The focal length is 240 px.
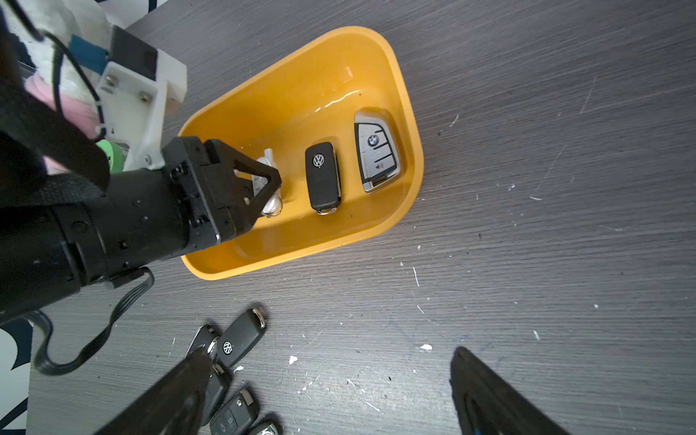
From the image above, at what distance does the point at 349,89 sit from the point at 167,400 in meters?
0.253

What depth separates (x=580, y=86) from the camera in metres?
0.187

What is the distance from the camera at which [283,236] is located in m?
0.273

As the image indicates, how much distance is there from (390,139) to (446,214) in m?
0.081

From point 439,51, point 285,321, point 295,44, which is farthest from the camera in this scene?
point 295,44

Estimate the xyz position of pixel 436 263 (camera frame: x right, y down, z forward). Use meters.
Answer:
(0.088, 0.037, 0.215)

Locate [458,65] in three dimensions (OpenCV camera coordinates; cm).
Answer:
(11.1, -13.1, 22.3)

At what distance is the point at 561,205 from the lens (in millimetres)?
185

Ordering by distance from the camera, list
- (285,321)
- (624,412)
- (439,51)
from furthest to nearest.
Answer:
1. (285,321)
2. (439,51)
3. (624,412)

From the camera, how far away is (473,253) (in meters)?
0.205

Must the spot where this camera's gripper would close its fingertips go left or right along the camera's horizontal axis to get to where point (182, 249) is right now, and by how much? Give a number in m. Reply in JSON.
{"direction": "left", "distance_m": 0.102}

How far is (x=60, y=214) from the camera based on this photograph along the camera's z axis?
0.372 feet

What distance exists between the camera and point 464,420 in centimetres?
8.4

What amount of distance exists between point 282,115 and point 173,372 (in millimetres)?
245

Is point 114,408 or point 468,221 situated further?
point 114,408

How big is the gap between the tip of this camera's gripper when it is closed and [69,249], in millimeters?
133

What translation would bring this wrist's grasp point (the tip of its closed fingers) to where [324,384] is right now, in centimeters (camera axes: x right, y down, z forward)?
(-1.4, 10.5, 15.1)

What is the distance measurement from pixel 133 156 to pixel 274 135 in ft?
0.496

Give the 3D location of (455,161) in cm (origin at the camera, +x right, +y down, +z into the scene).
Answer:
(10.5, -4.7, 21.6)

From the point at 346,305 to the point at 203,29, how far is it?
437 millimetres

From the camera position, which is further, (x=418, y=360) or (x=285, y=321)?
(x=285, y=321)

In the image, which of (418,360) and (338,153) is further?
(338,153)

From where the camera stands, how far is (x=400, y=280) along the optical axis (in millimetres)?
226

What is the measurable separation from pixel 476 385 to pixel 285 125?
0.272 meters

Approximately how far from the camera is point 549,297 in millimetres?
183

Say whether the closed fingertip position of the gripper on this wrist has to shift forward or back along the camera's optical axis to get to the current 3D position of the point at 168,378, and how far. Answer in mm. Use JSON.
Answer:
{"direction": "back", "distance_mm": 20}

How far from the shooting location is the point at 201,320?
0.323 m
